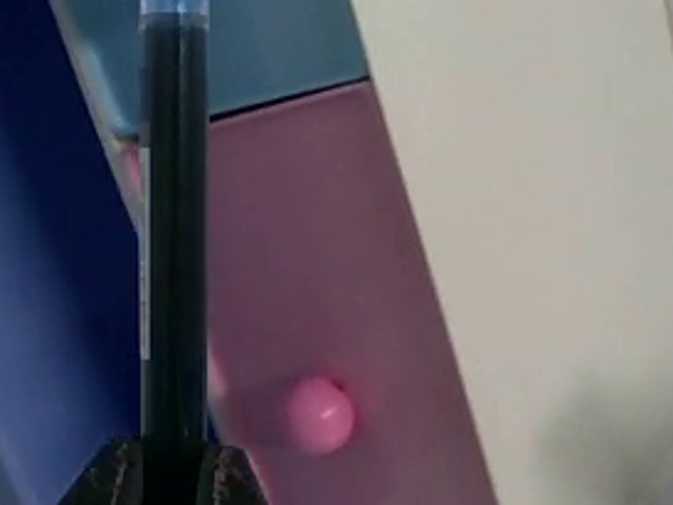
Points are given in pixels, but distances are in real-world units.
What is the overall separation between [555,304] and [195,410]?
131 millimetres

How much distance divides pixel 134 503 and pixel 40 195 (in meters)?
0.215

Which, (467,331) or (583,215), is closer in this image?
(467,331)

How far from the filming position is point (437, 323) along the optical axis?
21.0 centimetres

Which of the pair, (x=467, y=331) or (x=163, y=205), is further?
(x=467, y=331)

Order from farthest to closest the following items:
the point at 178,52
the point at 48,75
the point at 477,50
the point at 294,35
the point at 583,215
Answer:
the point at 48,75
the point at 583,215
the point at 477,50
the point at 294,35
the point at 178,52

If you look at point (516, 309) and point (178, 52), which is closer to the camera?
point (178, 52)

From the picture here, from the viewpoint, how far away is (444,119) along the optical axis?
0.212m

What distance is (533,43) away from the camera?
0.247 m

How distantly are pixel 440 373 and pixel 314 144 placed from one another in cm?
5.6

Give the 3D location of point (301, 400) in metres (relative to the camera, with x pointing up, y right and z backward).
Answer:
(-0.035, -0.008, -0.229)

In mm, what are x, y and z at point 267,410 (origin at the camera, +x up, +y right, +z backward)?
(-40, -18, -243)

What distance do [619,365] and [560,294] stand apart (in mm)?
39

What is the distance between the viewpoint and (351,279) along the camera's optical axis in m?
0.222

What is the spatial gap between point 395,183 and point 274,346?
0.059 metres

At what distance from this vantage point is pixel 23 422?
0.296 metres

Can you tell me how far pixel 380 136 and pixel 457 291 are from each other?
3.7 centimetres

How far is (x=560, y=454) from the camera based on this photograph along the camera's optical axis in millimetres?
243

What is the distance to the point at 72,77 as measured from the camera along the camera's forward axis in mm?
322

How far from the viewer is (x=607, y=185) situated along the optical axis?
27.6cm

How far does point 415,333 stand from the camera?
21.6 centimetres

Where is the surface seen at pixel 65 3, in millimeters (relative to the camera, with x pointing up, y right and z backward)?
(58, -63, -225)

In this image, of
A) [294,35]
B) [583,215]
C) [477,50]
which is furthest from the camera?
[583,215]
